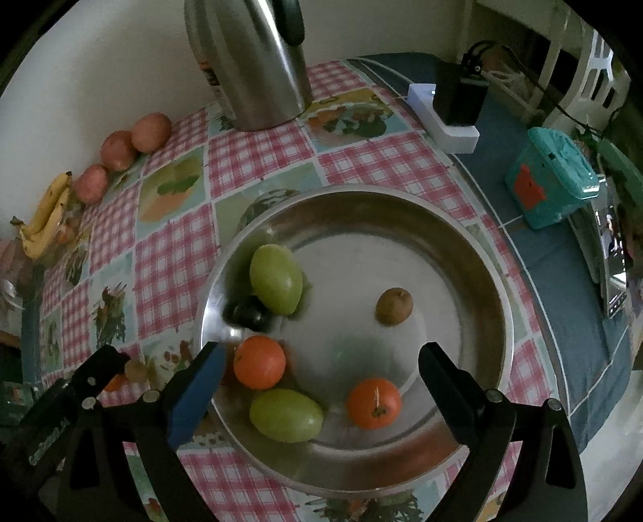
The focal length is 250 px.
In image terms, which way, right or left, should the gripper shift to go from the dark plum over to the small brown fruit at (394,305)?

Right.

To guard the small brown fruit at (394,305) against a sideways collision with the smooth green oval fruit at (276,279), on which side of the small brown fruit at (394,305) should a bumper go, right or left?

Left.

